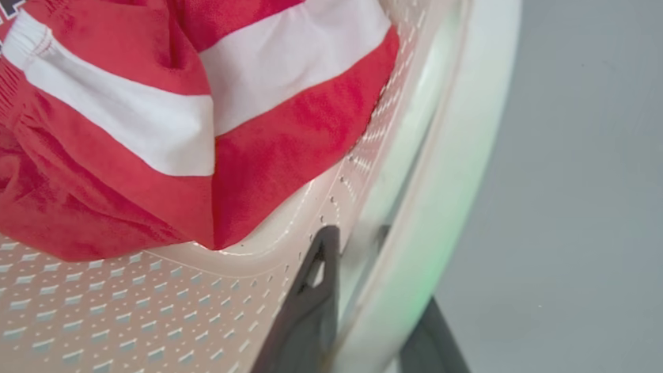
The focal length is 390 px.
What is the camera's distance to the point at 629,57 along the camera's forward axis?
0.25m

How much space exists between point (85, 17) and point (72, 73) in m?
0.03

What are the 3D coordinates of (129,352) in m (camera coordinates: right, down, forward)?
(-0.097, 0.080, 0.185)

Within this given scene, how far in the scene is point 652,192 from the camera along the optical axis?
24.8 cm

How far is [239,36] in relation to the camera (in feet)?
0.69

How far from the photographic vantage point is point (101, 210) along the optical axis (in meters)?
0.22

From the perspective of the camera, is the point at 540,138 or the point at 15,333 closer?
the point at 15,333

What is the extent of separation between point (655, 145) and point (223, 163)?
0.912ft

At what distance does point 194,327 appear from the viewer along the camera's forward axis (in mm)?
203

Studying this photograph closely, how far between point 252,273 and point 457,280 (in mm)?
136

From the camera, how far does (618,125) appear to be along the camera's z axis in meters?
0.25

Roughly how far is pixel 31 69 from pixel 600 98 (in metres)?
0.32

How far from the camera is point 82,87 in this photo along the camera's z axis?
0.18m

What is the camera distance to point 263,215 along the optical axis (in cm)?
23.7

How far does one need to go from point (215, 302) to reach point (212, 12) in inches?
6.09

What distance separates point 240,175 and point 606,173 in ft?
0.78

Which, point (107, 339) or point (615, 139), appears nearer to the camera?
point (107, 339)

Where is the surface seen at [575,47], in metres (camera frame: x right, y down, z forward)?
(0.159, -0.091, 0.250)

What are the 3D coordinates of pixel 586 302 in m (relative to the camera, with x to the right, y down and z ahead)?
(0.175, 0.079, 0.252)

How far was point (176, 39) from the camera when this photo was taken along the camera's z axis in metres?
0.19

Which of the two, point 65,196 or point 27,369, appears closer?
point 27,369
